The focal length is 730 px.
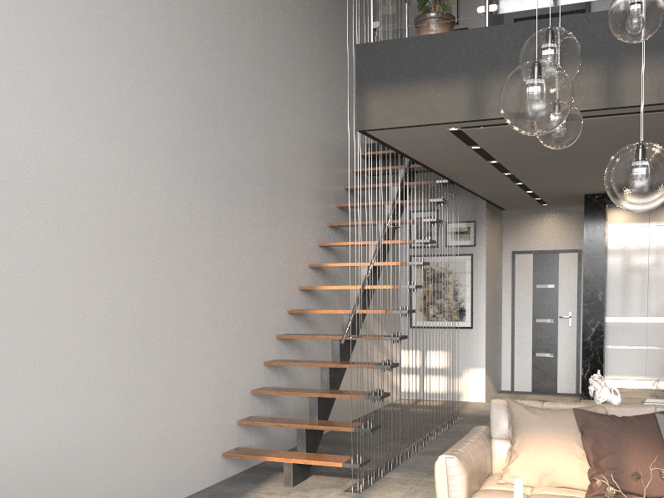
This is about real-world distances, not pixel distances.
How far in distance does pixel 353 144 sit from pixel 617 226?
3465 mm

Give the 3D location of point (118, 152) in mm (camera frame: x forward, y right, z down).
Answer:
(4811, -1345, -595)

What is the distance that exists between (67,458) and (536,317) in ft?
25.1

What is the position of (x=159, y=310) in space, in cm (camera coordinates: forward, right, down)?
(510, -119, 43)

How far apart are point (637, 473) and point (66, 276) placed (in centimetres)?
326

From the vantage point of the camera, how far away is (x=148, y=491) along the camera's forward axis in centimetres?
486

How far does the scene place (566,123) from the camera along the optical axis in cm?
287

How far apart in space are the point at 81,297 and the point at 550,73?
3.12 m

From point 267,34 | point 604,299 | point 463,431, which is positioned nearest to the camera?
point 267,34

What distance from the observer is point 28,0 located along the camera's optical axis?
4232 mm

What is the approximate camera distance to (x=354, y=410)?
8.34 metres

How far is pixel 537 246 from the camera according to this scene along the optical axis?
1047cm

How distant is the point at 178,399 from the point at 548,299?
6.63m

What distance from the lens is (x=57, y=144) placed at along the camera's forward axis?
434cm

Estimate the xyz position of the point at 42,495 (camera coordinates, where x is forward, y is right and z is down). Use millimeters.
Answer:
(4019, -1623, 1373)

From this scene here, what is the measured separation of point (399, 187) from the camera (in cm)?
655

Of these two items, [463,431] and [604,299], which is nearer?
[463,431]

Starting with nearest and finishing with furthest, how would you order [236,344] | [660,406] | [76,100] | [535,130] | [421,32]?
[535,130], [660,406], [76,100], [421,32], [236,344]

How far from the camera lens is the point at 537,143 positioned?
5.81 meters

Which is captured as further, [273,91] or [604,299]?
[604,299]

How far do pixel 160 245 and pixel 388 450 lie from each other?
258 centimetres

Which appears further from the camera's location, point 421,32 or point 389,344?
point 389,344

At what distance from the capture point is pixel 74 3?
14.9 feet
